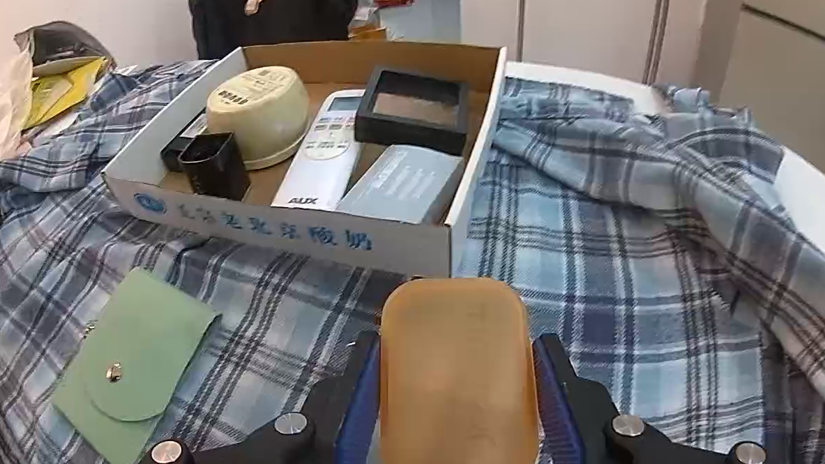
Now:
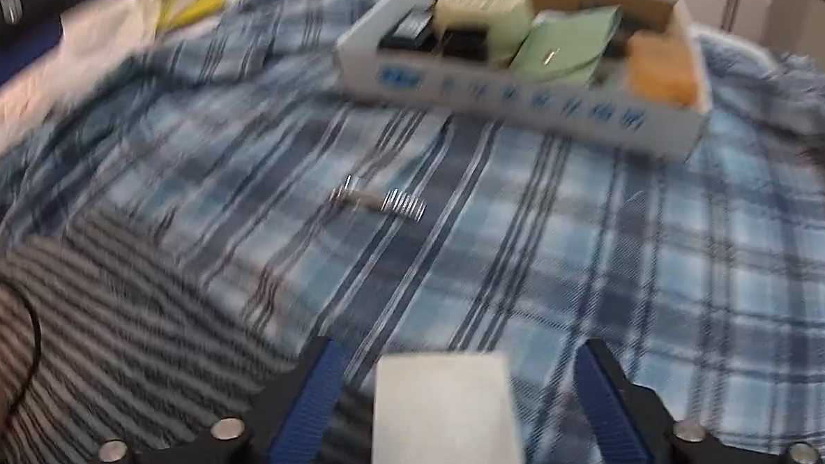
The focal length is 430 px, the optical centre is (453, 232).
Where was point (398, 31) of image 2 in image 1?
[186, 131]
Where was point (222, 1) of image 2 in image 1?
[85, 95]
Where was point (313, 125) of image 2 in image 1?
[88, 254]
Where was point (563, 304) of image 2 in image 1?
out of view
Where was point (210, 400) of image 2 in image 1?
out of view
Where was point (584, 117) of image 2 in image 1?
[306, 239]
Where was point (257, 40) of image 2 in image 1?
[84, 148]
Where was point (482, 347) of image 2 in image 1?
out of view
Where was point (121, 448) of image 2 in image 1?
on the gripper
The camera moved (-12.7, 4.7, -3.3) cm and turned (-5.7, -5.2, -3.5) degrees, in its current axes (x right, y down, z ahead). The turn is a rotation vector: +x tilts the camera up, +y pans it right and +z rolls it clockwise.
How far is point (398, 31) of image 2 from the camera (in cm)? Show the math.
Same point in image 1: (186, 131)
Lens distortion: too large to triangulate
Depth: about 30.8 cm
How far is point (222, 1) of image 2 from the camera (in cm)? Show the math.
Same point in image 1: (85, 95)
Lens distortion: too large to triangulate
Depth: about 41.3 cm
